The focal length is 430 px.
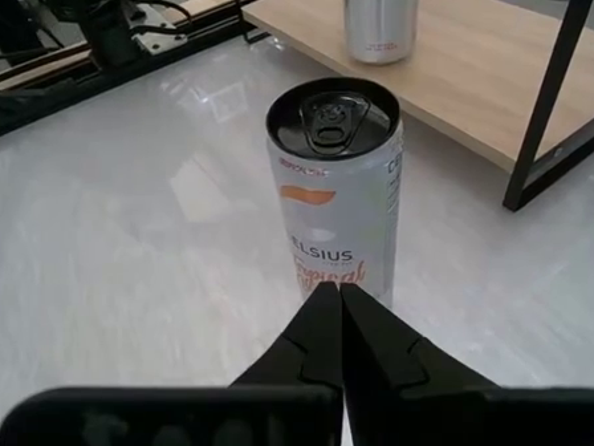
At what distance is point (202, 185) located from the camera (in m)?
0.399

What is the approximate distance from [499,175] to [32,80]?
1.824 feet

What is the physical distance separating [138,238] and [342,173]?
25.3cm

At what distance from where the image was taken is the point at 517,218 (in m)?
0.328

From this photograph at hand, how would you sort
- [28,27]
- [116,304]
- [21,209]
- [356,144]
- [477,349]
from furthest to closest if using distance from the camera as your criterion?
1. [28,27]
2. [21,209]
3. [116,304]
4. [477,349]
5. [356,144]

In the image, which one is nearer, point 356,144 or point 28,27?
point 356,144

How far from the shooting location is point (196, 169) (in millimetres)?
415

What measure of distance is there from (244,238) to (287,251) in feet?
0.126

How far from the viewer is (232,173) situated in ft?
1.328

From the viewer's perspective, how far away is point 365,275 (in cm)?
21.5

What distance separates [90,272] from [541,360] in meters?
0.327

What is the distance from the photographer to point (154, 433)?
0.035 meters

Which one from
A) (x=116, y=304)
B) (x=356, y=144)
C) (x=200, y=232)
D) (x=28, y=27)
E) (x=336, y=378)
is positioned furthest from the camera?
(x=28, y=27)

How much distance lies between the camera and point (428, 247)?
32.1 cm

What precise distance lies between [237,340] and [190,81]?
35.6cm

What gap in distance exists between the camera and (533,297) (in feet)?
0.930

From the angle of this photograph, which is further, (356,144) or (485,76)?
(485,76)

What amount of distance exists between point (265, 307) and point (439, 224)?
0.480 ft

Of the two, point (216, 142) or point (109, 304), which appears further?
point (216, 142)

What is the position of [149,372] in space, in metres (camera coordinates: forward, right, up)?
(0.284, -0.097, -0.098)

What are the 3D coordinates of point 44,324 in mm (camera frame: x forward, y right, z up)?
(318, -186, -75)

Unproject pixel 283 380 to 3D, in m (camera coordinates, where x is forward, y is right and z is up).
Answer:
(0.060, -0.002, -0.022)

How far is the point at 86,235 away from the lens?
14.78 inches
